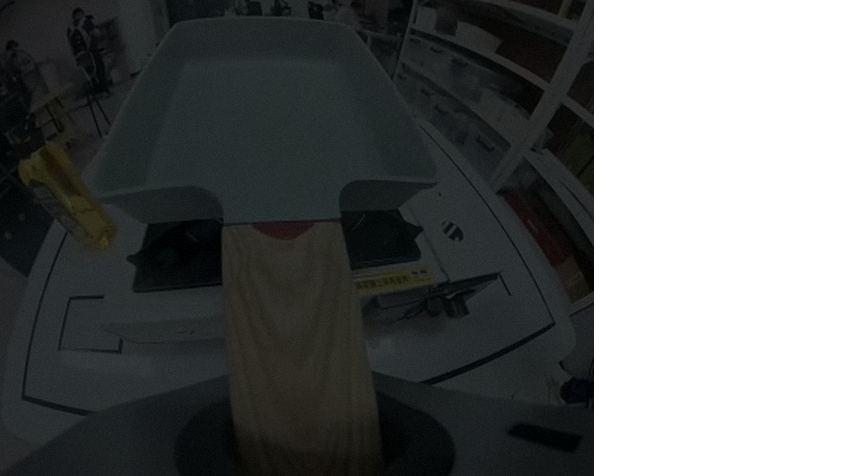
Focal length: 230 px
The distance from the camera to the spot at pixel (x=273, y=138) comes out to fourteen centimetres.
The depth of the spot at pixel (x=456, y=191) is thirty-eight centimetres.
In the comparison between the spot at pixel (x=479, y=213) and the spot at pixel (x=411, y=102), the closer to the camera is the spot at pixel (x=479, y=213).
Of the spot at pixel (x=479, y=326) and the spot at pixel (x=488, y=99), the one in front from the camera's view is the spot at pixel (x=479, y=326).
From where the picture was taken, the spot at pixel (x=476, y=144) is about one hundred forty-two centimetres away.
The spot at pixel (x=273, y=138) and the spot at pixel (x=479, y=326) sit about thirty-one centimetres from each other.
